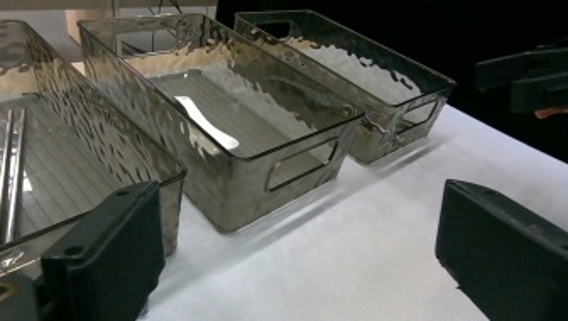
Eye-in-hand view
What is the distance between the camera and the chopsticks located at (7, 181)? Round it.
27 cm
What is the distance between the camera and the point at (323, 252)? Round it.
30 cm
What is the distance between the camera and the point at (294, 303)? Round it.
25 cm
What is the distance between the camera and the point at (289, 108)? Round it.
40 cm
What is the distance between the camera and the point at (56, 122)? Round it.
35 cm
